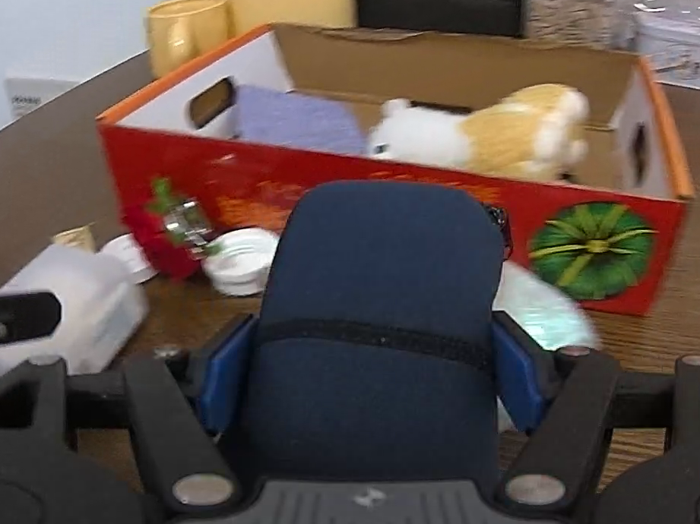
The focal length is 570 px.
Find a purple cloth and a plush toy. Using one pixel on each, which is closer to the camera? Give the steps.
Purple cloth: pixel (271, 117), depth ≈ 43.0 cm
Plush toy: pixel (529, 137), depth ≈ 28.8 cm
Compare the depths: 28.8 < 43.0
Answer: plush toy
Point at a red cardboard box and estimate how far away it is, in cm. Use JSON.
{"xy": [600, 237], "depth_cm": 24.6}
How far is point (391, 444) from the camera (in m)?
0.11
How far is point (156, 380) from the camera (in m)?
0.08
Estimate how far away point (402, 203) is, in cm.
14.0
